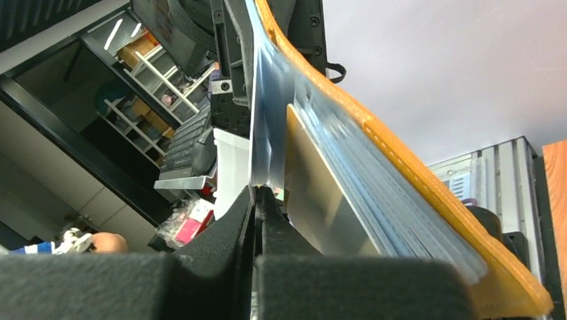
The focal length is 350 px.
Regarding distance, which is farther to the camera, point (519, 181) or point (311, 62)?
point (519, 181)

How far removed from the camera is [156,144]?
4.751 meters

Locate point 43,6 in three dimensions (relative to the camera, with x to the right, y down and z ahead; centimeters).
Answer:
(-244.4, -157.0, 343.5)

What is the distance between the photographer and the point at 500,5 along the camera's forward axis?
19.81 inches

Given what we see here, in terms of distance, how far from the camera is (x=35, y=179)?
3.989 meters

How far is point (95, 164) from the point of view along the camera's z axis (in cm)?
389.1

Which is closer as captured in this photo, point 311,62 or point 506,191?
point 311,62

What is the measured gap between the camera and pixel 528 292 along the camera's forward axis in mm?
71

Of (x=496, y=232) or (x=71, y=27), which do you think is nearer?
(x=496, y=232)

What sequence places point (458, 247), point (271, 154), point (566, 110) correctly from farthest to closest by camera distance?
point (566, 110), point (271, 154), point (458, 247)

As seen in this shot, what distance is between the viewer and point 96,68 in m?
4.401

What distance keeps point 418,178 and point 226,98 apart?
27.8cm

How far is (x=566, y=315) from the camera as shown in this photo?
403mm

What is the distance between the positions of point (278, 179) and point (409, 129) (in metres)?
0.621

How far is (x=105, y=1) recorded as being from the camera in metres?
4.260

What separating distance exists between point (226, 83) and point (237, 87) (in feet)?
0.066

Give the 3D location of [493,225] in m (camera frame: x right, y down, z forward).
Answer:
(0.231, 0.072, 0.395)

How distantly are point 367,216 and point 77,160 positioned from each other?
14.263ft

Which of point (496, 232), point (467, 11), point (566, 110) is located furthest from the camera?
point (566, 110)

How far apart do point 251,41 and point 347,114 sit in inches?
3.67

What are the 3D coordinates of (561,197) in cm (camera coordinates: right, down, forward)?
(38.7, 5.2, 49.9)

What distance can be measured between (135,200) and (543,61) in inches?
164.27

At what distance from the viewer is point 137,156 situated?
14.549 feet
